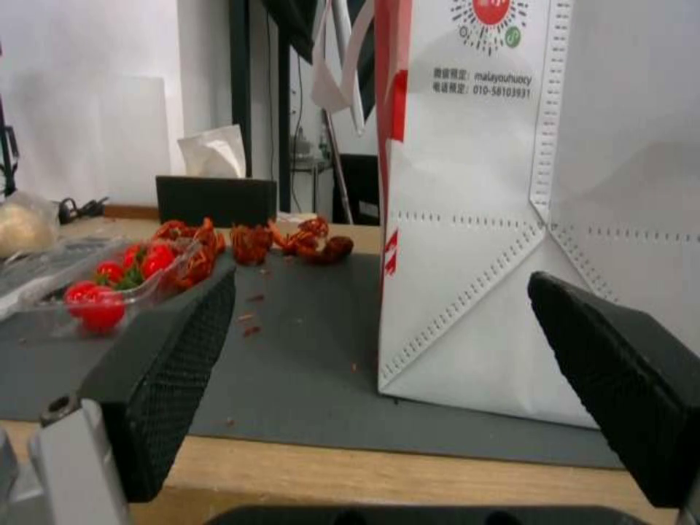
- When you look at this picture and think about how far things are from the camera, which would you say is nearer, the bag at (x=518, y=172) or the black tissue box?
- Between the black tissue box and the bag at (x=518, y=172), the nearer to the camera turns out to be the bag.
- What would a ruler say the black tissue box is, lengthwise?
- Judging from the image, the black tissue box is about 0.245 m long.
- Estimate the real-world distance between the black tissue box at (x=232, y=201) and the bag at (x=518, y=172).
- Between the black tissue box at (x=232, y=201) and the bag at (x=518, y=172), the distance is 0.639 m.
